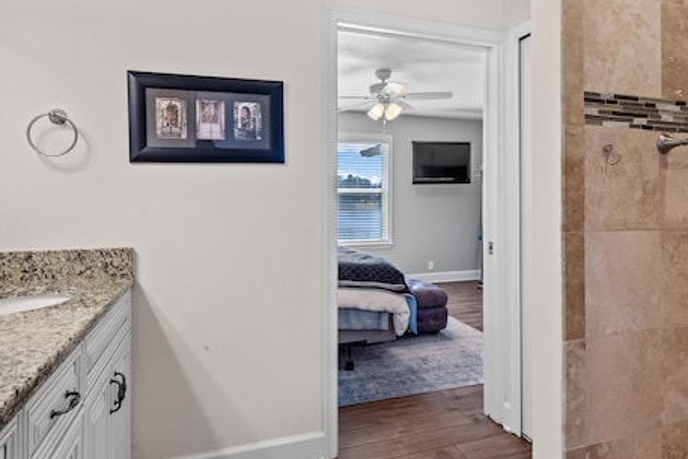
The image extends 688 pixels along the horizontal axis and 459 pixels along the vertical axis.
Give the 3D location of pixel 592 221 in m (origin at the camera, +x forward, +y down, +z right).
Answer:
(1.18, -0.02, 0.72)

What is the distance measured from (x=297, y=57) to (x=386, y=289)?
206 cm

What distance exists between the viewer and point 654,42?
120 centimetres

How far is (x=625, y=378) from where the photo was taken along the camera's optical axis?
1.24 meters

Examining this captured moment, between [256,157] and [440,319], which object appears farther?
[440,319]

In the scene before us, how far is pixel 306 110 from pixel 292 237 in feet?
2.04

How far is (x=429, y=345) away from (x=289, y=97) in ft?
8.59

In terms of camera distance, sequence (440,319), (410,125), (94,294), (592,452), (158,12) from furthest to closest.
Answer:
1. (410,125)
2. (440,319)
3. (158,12)
4. (94,294)
5. (592,452)

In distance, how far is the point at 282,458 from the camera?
208cm

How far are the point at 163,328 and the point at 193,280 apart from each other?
240 mm

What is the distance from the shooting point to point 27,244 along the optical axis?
177cm

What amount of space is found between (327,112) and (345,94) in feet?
10.3

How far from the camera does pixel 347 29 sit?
2111 mm

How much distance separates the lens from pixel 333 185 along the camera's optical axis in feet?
6.87

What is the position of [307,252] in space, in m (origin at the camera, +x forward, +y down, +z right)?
(2.08, 0.11, -0.17)

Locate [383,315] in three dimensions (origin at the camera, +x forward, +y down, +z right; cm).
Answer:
(342, 68, 33)

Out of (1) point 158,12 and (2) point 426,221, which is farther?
(2) point 426,221

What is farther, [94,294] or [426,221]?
[426,221]

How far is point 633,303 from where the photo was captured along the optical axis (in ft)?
4.04

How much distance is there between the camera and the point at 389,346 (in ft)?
12.3

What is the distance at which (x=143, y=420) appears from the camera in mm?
1924

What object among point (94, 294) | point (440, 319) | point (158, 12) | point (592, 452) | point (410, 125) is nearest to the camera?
point (592, 452)

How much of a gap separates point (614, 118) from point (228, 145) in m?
1.54
